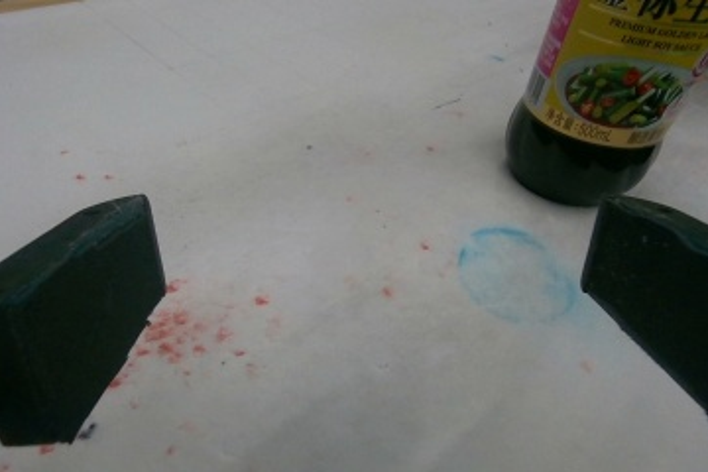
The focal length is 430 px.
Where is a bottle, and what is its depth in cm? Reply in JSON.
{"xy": [628, 50], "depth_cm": 14.8}
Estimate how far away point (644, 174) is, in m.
0.19
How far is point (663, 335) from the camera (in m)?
0.07
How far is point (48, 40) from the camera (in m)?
0.30
